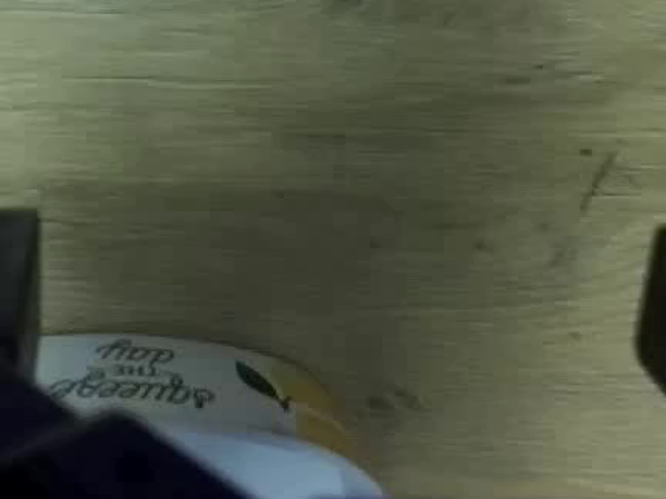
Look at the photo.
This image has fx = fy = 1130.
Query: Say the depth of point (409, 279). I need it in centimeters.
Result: 40
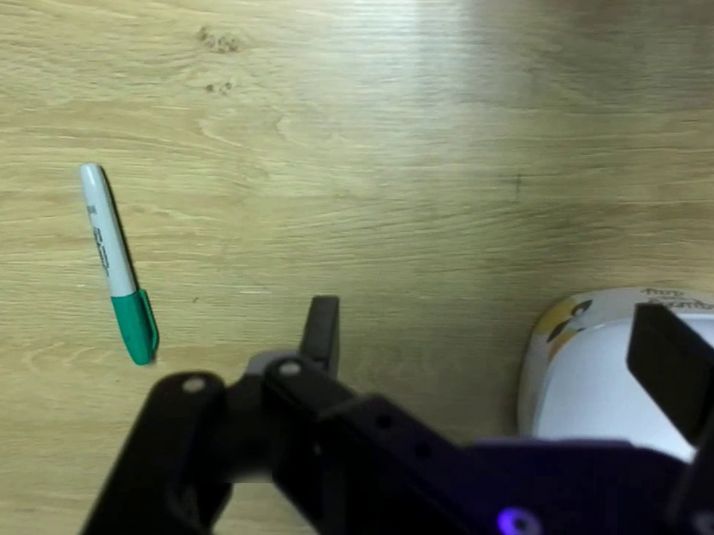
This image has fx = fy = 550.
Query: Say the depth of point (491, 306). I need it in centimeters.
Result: 37
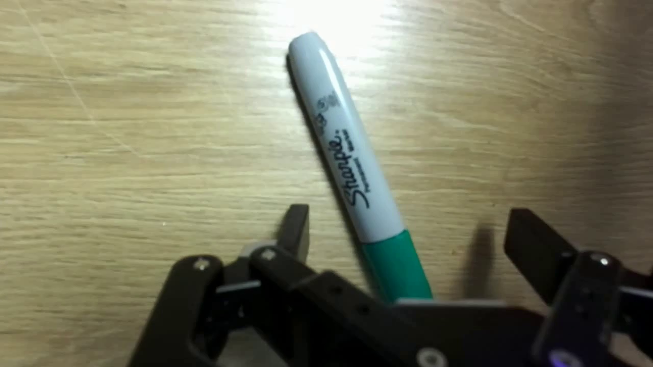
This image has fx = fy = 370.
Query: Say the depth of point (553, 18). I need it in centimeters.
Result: 18
